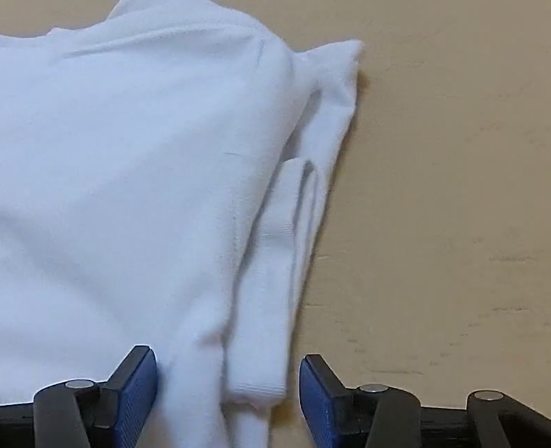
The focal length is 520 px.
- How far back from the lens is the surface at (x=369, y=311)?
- 20.1 centimetres.
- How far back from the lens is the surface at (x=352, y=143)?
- 23.2 centimetres.
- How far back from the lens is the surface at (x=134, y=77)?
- 24.2 centimetres.
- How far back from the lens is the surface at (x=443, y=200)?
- 22.6 centimetres.
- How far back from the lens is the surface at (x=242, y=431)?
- 15.9 centimetres.
